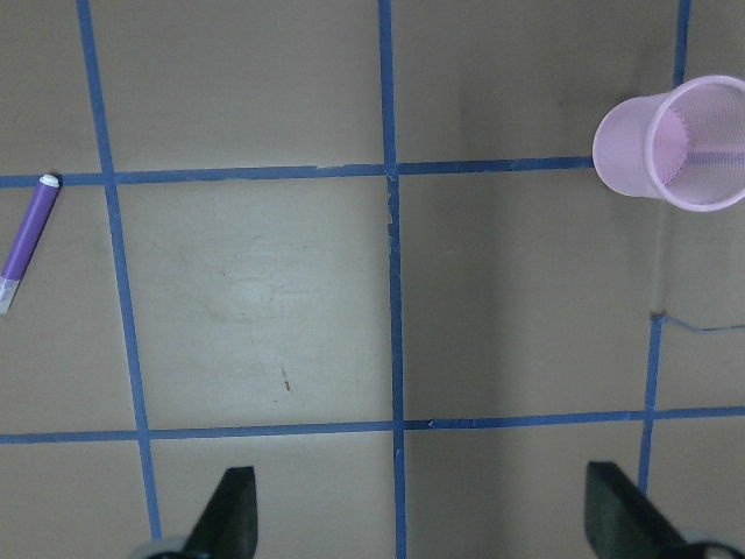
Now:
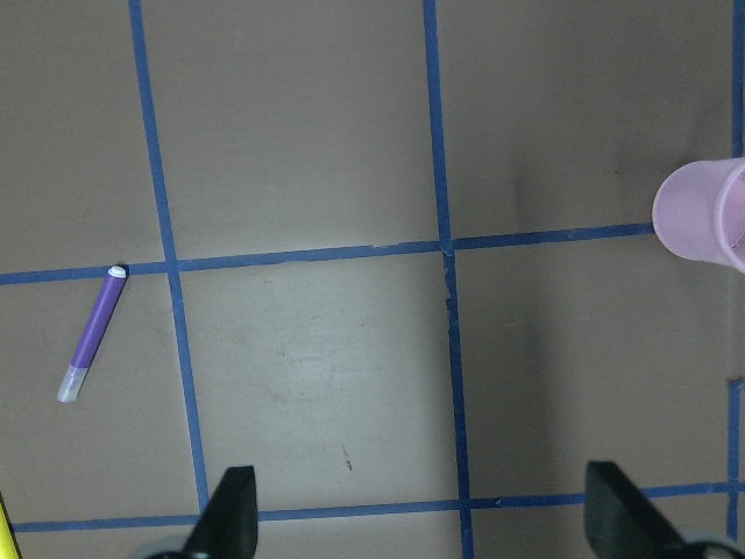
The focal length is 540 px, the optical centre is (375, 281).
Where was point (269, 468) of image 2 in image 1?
[207, 387]
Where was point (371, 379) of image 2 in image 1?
[312, 301]
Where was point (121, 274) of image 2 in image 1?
[54, 183]
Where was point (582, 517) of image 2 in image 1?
[509, 440]
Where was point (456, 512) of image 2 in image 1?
[390, 433]
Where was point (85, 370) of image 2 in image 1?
[16, 282]
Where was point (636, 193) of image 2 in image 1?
[578, 127]
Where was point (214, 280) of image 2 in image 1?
[153, 194]
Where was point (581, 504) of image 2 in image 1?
[508, 428]
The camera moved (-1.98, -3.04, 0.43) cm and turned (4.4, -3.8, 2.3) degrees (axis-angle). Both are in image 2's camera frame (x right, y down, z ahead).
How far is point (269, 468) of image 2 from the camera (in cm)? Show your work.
Match in image 1: (207, 387)
Lens distortion: small
Without the rotation = (207, 387) rotated by (-4.4, 3.8, -2.3) degrees = (248, 434)
Disparity in y = 434 − 468 = -34 px
Pixels from centre = 434 − 281 = 153 px
Depth = (focal length × move down − pixels from centre × move ahead) / disparity = (540 × (-3.04) − 153 × 0.43) / (-34) = (-1641.6 − 65.79) / (-34) = -1707.39 / (-34) = 50.2 cm
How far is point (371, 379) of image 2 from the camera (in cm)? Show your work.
Match in image 1: (312, 301)
Lens distortion: small
Without the rotation = (312, 301) rotated by (-4.4, 3.8, -2.3) degrees = (350, 344)
Disparity in y = 344 − 379 = -35 px
Pixels from centre = 344 − 281 = 63 px
Depth = (focal length × move down − pixels from centre × move ahead) / disparity = (540 × (-3.04) − 63 × 0.43) / (-35) = (-1641.6 − 27.09) / (-35) = -1668.69 / (-35) = 47.7 cm
